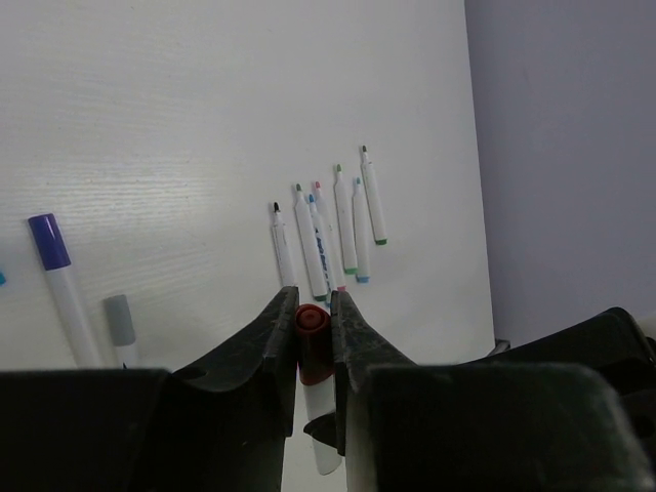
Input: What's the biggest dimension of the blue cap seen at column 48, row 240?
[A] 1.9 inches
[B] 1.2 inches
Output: [B] 1.2 inches
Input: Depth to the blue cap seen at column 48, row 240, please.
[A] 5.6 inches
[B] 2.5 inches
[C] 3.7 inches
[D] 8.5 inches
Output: [D] 8.5 inches
